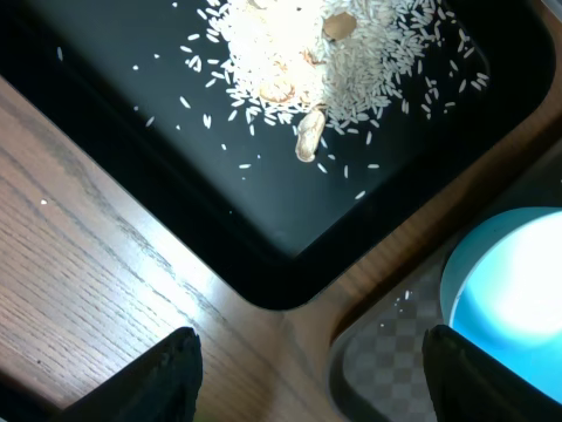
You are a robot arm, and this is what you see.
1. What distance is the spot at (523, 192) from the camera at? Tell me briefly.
It's 212 mm away.
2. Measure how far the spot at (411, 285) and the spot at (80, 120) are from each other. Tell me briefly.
I get 204 mm.
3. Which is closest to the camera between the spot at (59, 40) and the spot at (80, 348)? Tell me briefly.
The spot at (59, 40) is closer to the camera.
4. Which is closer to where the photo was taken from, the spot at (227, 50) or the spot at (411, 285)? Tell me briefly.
The spot at (227, 50), I think.
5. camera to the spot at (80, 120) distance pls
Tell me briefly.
Approximately 190 mm.
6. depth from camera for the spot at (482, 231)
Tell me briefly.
Depth: 210 mm.
